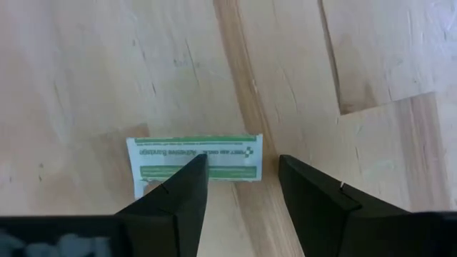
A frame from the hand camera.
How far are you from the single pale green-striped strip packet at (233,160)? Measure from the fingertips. around 16 mm
